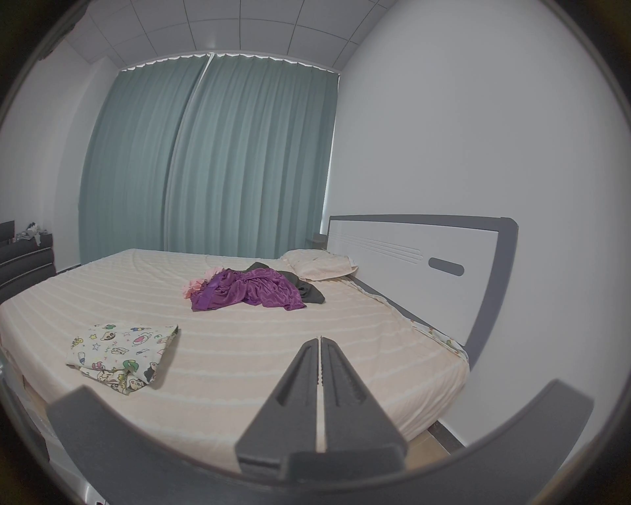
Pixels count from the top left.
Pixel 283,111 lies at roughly 158 centimeters from the camera.
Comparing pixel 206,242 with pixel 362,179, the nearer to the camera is pixel 362,179.
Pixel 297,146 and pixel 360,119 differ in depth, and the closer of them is pixel 360,119.
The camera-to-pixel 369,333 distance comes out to 56 centimeters.
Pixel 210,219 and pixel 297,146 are 124 centimeters apart.
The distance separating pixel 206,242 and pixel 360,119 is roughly 194 centimeters.
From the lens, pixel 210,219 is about 162 centimeters away.
